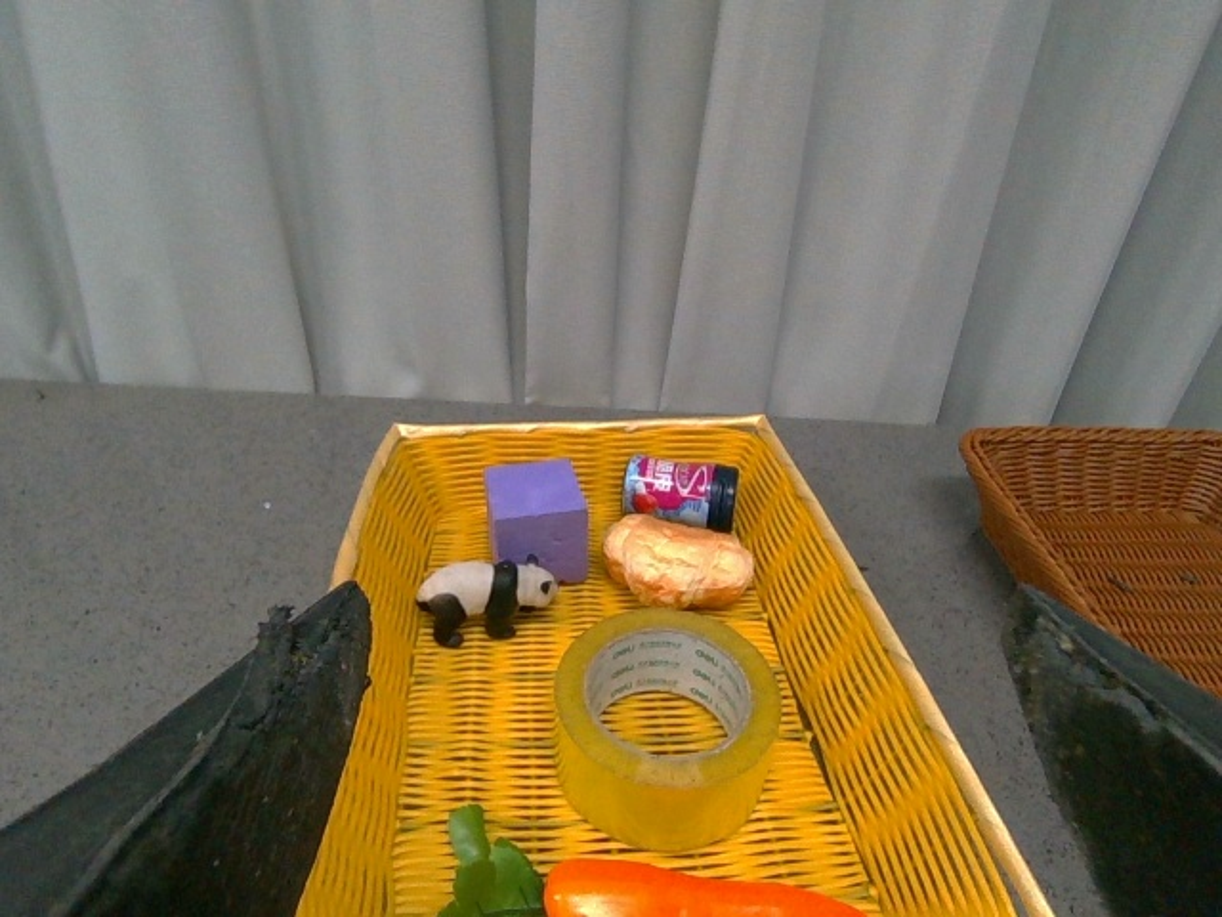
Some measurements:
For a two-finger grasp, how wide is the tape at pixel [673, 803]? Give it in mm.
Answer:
The tape at pixel [673, 803] has a width of 101 millimeters.
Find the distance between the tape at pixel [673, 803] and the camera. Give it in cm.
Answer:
Looking through the camera, the tape at pixel [673, 803] is about 33.0 centimeters away.
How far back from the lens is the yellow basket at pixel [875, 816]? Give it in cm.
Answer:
The yellow basket at pixel [875, 816] is at a depth of 35.4 centimeters.
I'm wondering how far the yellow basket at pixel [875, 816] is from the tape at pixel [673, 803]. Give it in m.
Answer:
The Euclidean distance from the tape at pixel [673, 803] to the yellow basket at pixel [875, 816] measures 0.101 meters.
